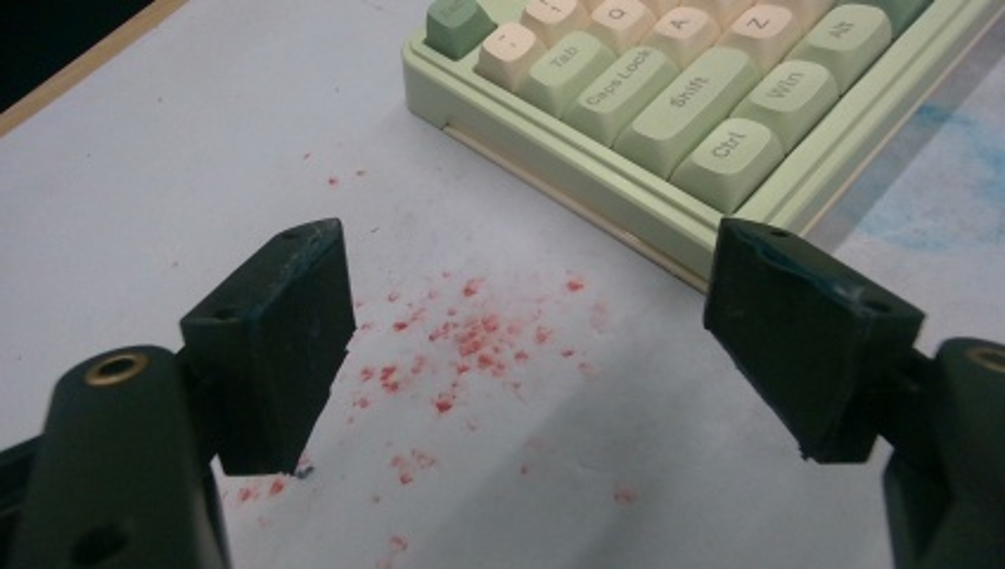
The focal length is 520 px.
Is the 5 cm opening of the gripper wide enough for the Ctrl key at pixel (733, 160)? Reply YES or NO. YES
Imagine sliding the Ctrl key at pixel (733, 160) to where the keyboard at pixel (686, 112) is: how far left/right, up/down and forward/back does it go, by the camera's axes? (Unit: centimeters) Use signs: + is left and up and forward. [0.8, 1.5, 1.0]
